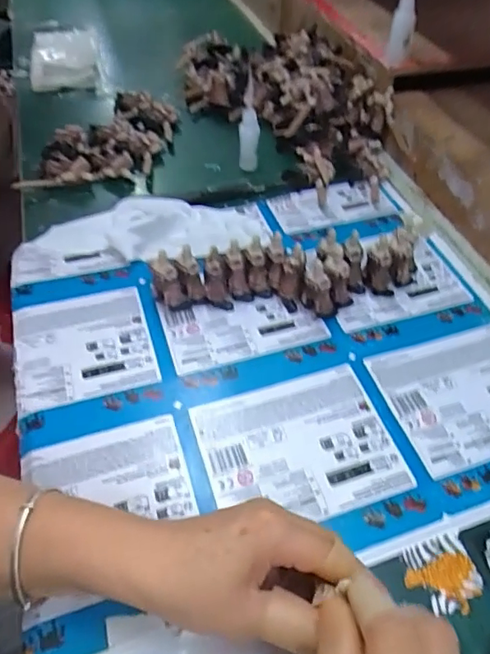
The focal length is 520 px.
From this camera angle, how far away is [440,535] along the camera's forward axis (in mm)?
334

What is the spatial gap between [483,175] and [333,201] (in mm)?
155

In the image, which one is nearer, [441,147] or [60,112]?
[441,147]

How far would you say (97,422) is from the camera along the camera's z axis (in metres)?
0.39

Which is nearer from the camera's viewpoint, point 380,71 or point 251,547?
point 251,547

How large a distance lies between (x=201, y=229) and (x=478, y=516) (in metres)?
0.35

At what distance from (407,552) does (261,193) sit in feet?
1.28

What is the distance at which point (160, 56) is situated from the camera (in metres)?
1.09

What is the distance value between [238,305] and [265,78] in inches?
14.58

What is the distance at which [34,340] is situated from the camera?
1.424ft

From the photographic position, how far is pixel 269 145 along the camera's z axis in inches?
24.81

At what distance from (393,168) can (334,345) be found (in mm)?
296

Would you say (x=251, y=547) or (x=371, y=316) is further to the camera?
(x=371, y=316)

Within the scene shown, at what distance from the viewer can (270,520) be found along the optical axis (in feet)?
0.89

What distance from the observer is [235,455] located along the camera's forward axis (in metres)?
0.37

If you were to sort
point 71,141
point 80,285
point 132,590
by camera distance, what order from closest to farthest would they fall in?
point 132,590 < point 80,285 < point 71,141

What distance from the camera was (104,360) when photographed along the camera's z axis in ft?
1.39

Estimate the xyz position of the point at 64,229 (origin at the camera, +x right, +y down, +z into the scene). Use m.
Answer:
(-0.179, -0.097, 0.522)

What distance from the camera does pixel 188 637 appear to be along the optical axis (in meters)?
0.30

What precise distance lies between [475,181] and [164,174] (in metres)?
0.35

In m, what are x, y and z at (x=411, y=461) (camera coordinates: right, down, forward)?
(0.119, 0.096, 0.368)

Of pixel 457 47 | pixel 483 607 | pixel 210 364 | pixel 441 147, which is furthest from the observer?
pixel 457 47

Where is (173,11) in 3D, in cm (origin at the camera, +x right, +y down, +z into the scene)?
(-13.9, -60.9, 99.8)
